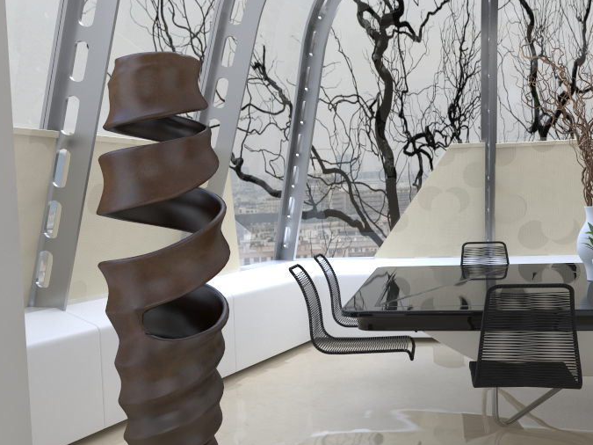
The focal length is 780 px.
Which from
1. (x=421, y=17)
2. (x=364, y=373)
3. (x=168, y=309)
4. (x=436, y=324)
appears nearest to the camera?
(x=168, y=309)

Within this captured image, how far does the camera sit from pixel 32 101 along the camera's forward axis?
13.7 feet

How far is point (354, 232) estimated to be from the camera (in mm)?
7502

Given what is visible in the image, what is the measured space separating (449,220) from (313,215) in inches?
50.0

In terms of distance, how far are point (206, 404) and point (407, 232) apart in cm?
479

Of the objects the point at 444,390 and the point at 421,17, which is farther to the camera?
the point at 421,17

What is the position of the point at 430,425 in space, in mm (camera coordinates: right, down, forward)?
(758, 1143, 4385)

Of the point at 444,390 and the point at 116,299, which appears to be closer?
the point at 116,299

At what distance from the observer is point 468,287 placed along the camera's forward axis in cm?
451

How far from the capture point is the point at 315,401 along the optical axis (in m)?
4.98

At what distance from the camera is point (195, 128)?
303cm

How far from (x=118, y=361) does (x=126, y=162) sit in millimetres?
725

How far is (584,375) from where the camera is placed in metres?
4.11

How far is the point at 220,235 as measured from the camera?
2.89 m

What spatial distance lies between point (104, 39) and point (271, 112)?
8.82 ft

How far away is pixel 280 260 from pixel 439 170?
171cm

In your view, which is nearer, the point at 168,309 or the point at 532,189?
the point at 168,309

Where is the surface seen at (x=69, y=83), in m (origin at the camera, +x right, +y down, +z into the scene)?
(-1.25, -0.77, 4.27)

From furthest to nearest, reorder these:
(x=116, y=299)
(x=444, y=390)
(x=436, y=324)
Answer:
(x=444, y=390) → (x=436, y=324) → (x=116, y=299)

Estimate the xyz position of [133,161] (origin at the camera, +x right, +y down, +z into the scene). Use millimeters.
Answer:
(-571, -213, 2711)

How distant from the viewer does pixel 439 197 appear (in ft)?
23.6

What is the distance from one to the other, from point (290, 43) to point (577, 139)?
290cm

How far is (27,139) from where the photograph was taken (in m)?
4.09
